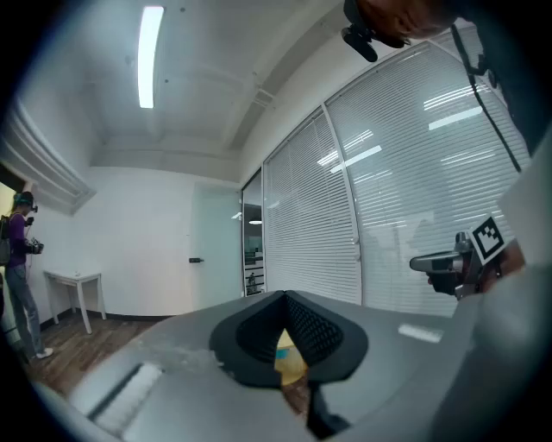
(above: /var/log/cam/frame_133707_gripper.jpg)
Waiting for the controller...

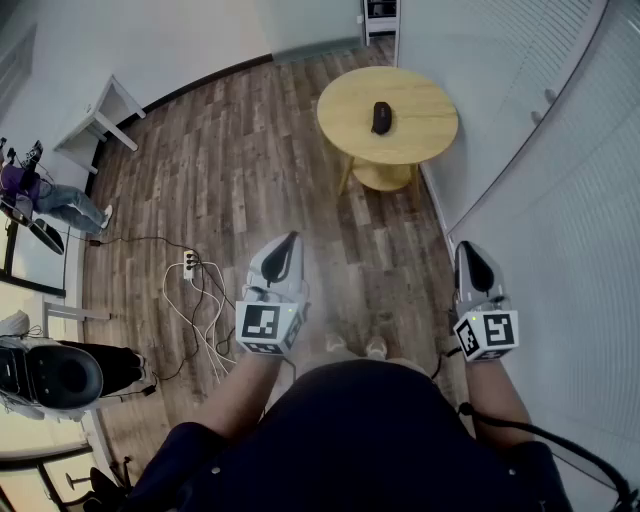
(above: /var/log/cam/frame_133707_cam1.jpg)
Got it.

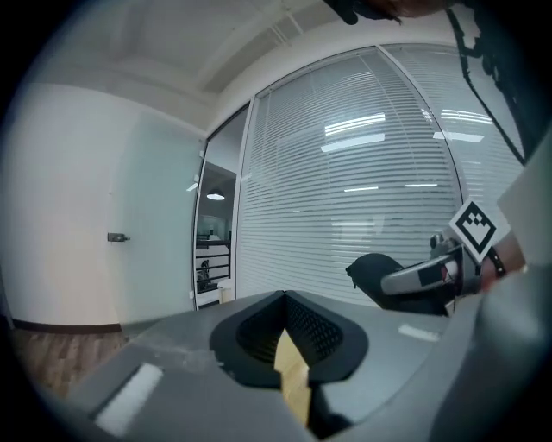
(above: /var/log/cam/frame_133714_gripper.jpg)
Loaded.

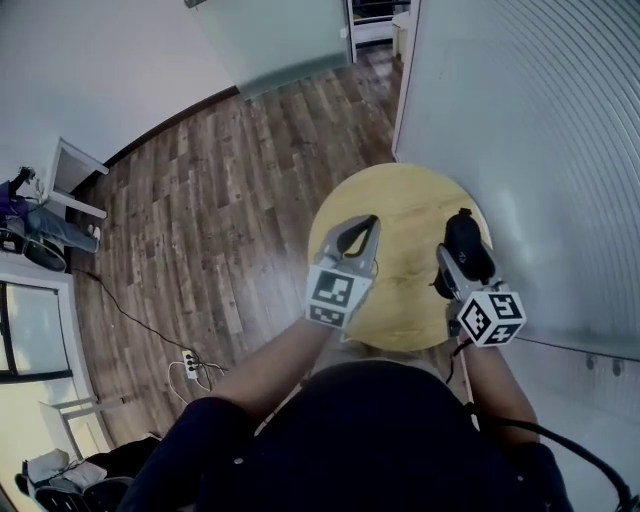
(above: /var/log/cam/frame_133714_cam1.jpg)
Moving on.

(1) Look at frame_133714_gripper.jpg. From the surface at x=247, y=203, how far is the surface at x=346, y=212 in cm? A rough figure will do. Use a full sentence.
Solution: The surface at x=247, y=203 and the surface at x=346, y=212 are 56 centimeters apart.
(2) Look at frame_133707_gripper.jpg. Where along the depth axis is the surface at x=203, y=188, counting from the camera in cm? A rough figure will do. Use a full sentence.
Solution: Judging by eye, the surface at x=203, y=188 is 206 centimeters from the camera.
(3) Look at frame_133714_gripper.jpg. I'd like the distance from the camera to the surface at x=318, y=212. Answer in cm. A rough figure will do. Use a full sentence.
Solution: The surface at x=318, y=212 appears at a camera distance of 54 centimeters.
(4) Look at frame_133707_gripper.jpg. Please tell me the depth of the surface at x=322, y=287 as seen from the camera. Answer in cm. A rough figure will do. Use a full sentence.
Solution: The surface at x=322, y=287 lies at roughly 88 centimeters from the camera.
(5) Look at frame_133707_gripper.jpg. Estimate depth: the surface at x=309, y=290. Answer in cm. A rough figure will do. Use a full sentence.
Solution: From where the picture was taken, the surface at x=309, y=290 is about 97 centimeters away.
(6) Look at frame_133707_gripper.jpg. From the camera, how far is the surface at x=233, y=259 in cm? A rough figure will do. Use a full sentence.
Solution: Judging by eye, the surface at x=233, y=259 is 215 centimeters from the camera.
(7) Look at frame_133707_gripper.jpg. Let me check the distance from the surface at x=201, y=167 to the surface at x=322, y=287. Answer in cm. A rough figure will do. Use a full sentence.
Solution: As the crow flies, the surface at x=201, y=167 to the surface at x=322, y=287 is 263 centimeters.
